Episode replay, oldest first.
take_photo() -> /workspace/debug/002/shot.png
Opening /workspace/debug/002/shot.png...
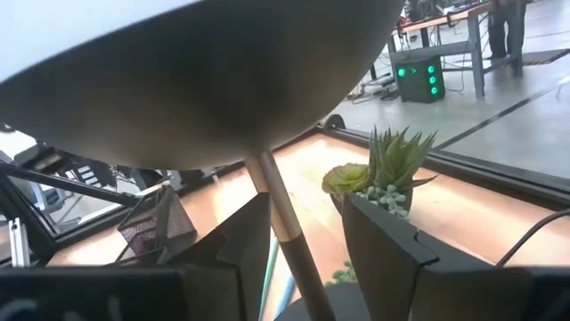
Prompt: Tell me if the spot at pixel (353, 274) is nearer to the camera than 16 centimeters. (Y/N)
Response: N

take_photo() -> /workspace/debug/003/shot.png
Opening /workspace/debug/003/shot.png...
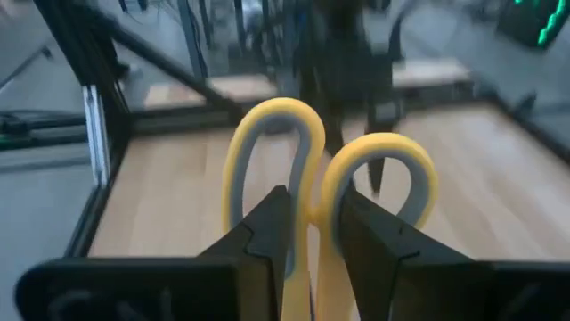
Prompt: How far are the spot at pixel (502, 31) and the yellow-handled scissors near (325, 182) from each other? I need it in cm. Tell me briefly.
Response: I get 365.4 centimeters.

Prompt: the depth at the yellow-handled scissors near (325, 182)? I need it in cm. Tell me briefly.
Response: Around 9.9 centimeters.

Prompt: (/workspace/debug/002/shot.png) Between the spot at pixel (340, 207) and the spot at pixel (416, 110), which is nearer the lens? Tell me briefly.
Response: The nearer one is the spot at pixel (340, 207).

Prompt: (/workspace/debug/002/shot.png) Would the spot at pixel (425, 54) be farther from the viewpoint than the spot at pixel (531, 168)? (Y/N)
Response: Y

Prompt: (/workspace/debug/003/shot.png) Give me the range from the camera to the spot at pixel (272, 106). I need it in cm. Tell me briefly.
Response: Approximately 9.8 centimeters.

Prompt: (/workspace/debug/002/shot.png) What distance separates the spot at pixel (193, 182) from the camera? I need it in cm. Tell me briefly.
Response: Estimated at 75.0 centimeters.

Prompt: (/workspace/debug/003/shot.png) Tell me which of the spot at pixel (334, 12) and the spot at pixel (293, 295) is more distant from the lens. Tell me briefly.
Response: That would be the spot at pixel (334, 12).

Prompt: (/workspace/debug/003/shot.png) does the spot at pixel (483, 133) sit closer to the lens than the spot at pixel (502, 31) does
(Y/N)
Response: Y

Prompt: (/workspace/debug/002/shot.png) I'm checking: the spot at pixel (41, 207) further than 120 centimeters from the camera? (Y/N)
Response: N

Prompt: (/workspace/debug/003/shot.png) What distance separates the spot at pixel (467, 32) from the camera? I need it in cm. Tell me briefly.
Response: The camera is 278.4 centimeters from the spot at pixel (467, 32).

